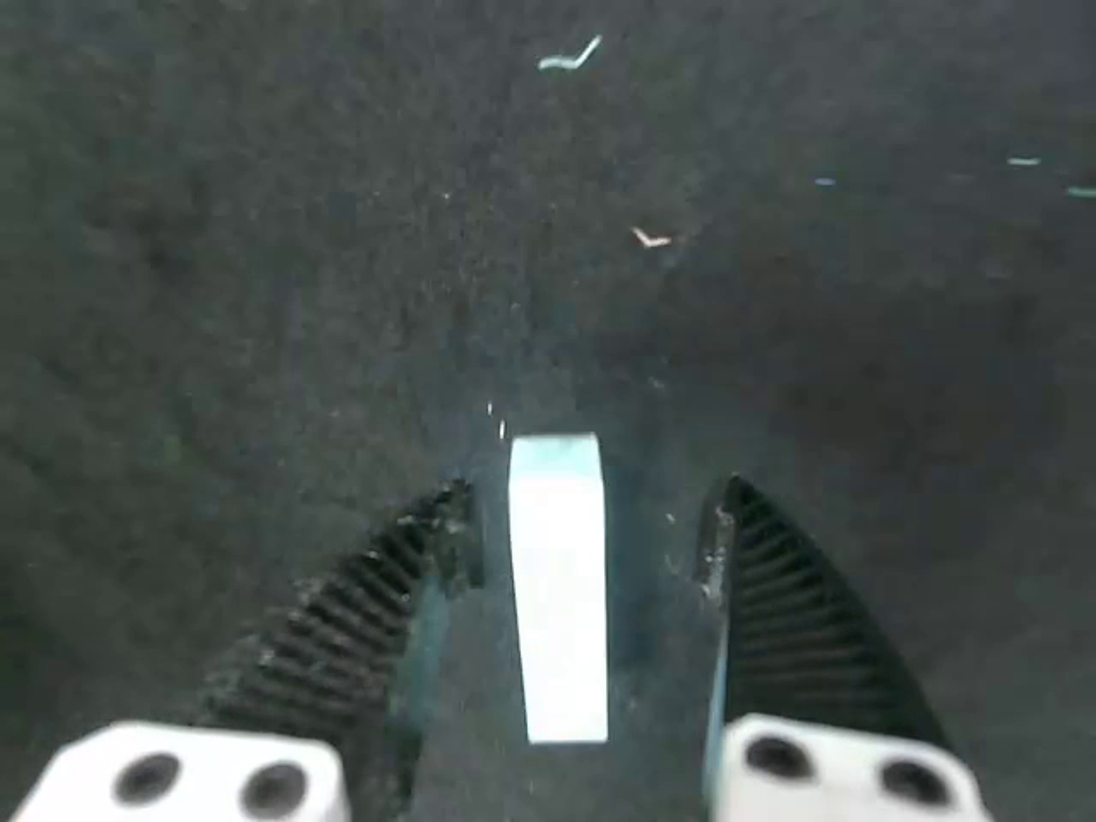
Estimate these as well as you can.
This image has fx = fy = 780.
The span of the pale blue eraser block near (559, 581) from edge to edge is 17 millimeters.
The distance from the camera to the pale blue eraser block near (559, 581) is 144 millimeters.
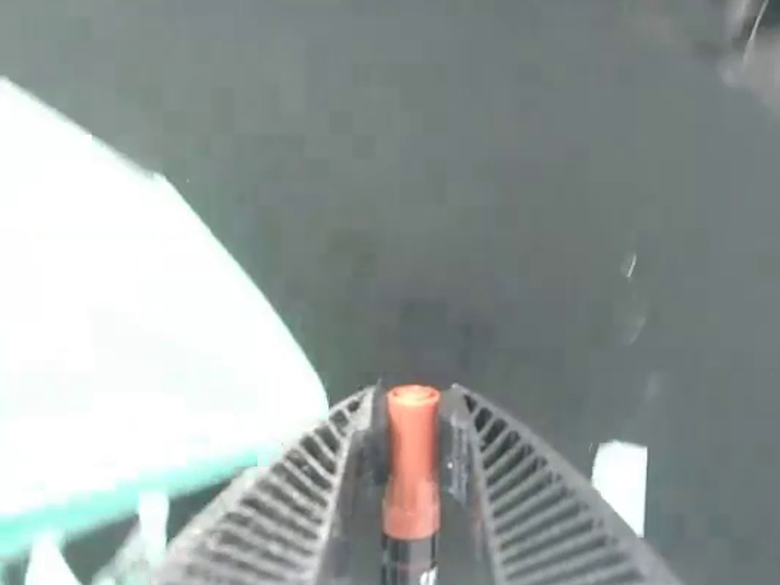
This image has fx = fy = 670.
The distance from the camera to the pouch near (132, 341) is 265 millimeters.
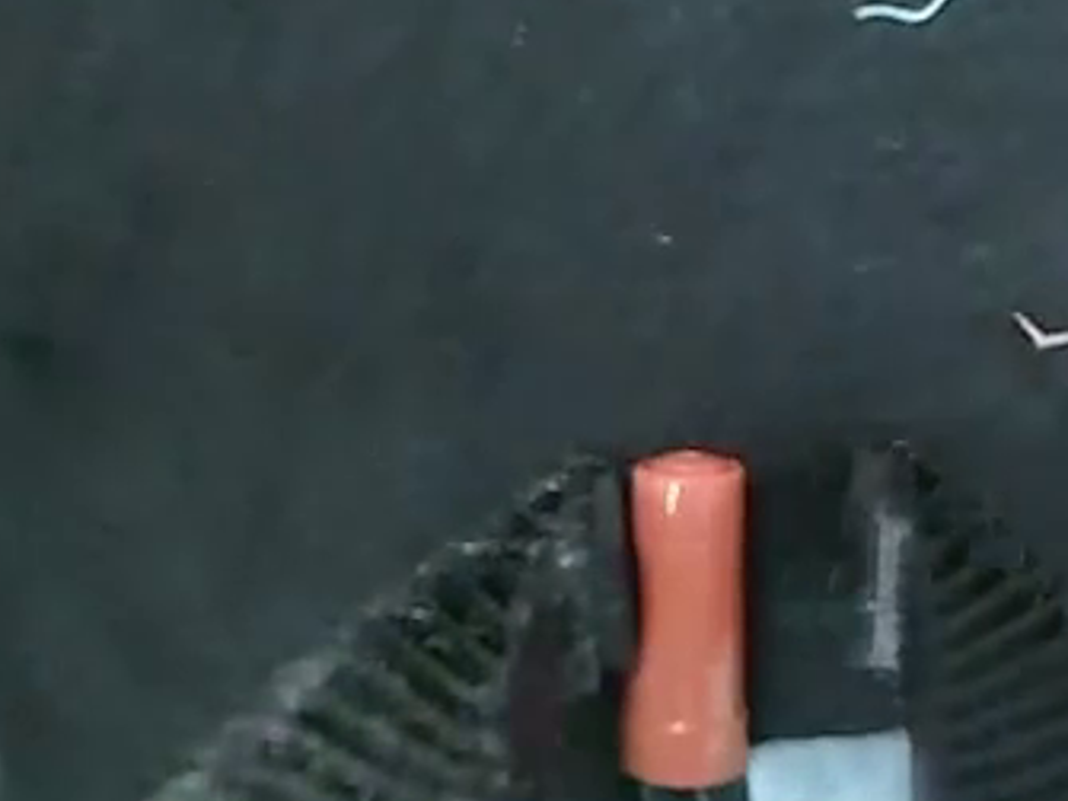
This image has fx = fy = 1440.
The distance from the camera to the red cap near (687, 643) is 116 millimeters.
